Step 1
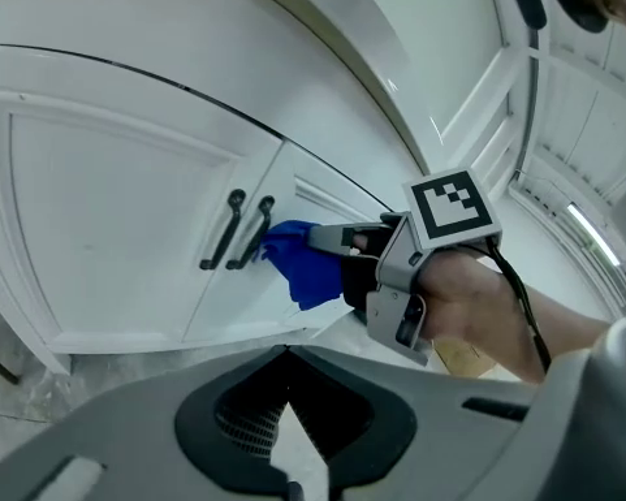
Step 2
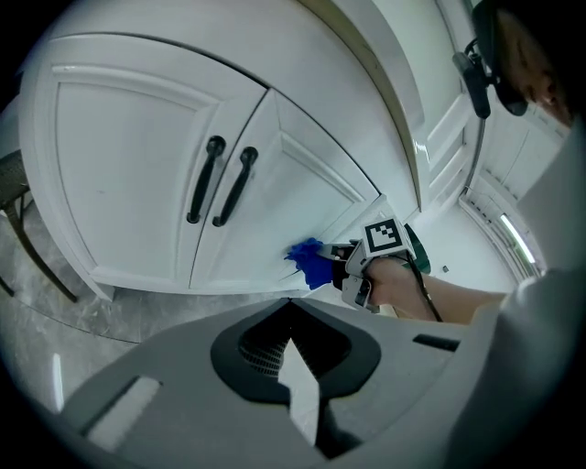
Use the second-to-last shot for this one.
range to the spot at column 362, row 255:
204 mm.
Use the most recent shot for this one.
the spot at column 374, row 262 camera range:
205 mm.
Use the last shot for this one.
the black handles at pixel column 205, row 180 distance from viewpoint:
108 mm.
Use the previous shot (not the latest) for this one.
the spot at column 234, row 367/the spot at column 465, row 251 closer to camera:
The spot at column 234, row 367.
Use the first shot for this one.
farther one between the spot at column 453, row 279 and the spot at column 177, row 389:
The spot at column 453, row 279.
